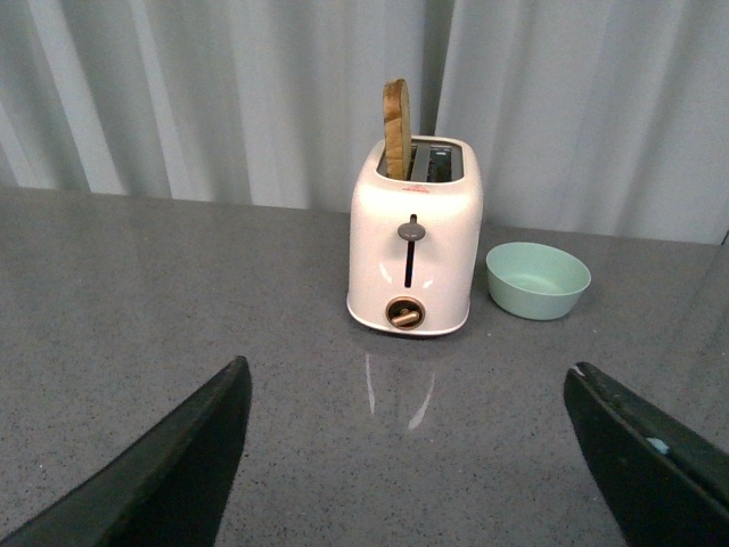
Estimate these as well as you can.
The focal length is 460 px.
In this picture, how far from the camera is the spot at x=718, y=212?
around 689 mm

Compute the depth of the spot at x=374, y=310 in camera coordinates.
around 463 mm

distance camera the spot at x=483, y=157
around 698 mm

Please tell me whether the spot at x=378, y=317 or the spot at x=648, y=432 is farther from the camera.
the spot at x=378, y=317

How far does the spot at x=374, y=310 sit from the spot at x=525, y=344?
around 167 mm

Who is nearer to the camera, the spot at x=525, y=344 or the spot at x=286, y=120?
the spot at x=525, y=344

